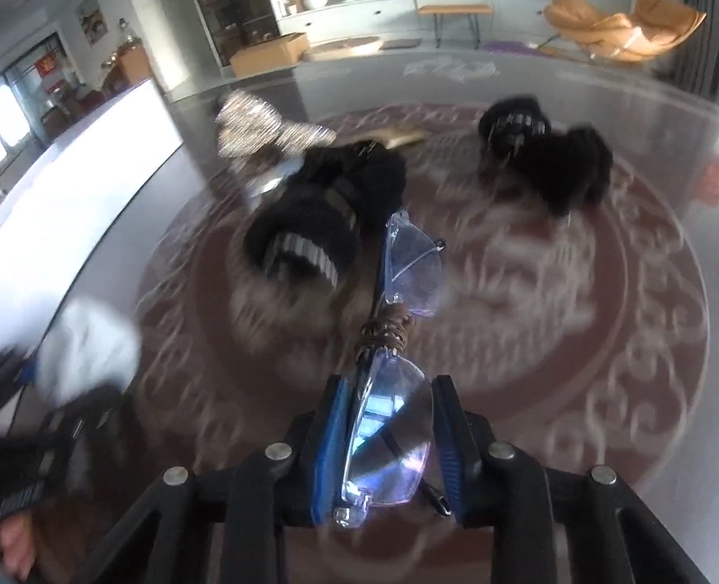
Operator: Estimate how far point <185, 107> lies from point <347, 118> in the physical scene. Roughly is fine. Tell me briefly.
Robot: The distance from point <347, 118> to point <185, 107> is 406 mm.
Operator: I need the actual distance from point <284, 395> to point <353, 1>, not the on-screen one. Roughly is fine. Answer in a sentence.
Robot: The actual distance between point <284, 395> and point <353, 1> is close to 3135 mm.
Operator: What is the distance between the camera and point <574, 353>? Roughly is fine. Tell me briefly.
Robot: The z-distance from the camera to point <574, 353> is 138 mm.
